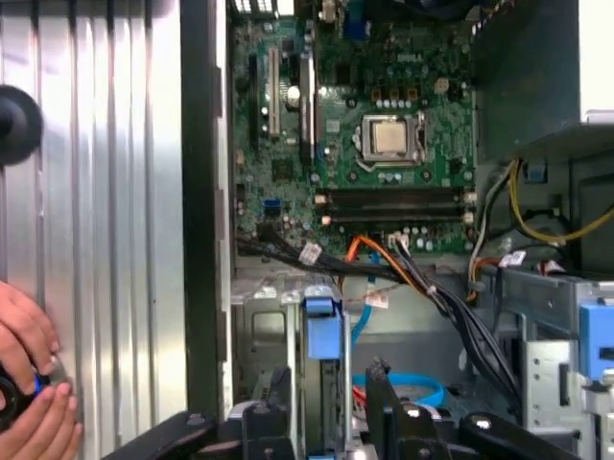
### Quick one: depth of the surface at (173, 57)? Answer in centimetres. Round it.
40

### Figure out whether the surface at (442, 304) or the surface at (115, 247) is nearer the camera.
surface at (442, 304)

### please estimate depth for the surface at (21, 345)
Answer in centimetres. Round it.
36

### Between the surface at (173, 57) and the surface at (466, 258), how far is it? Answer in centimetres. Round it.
38

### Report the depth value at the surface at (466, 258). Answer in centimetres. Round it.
40

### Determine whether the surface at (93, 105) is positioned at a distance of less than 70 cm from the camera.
yes

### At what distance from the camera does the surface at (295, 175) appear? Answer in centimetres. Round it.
39

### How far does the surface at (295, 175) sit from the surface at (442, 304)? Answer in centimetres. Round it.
19

